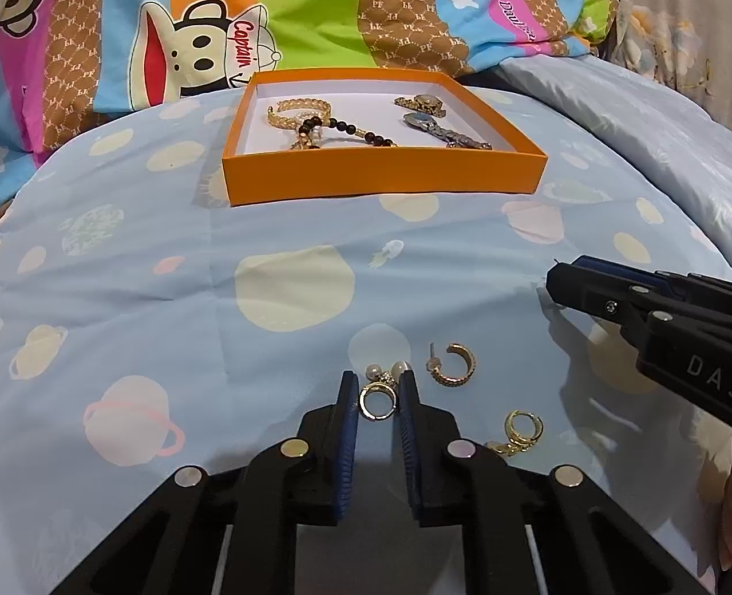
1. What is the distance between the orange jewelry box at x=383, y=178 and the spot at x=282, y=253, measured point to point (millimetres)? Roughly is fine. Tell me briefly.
Around 75 mm.
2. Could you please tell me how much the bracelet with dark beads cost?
I'm sorry, but the photo doesn't show what the bracelet cost.
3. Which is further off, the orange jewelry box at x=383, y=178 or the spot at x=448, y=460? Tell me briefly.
The orange jewelry box at x=383, y=178.
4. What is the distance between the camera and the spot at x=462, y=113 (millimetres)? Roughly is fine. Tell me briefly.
It's roughly 304 mm from the lens.
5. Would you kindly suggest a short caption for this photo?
Gripper picking up jewelry
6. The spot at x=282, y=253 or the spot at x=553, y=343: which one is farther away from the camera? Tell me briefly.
My answer is the spot at x=282, y=253.
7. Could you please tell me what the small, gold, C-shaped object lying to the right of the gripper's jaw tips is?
It appears to be an open hoop earring.
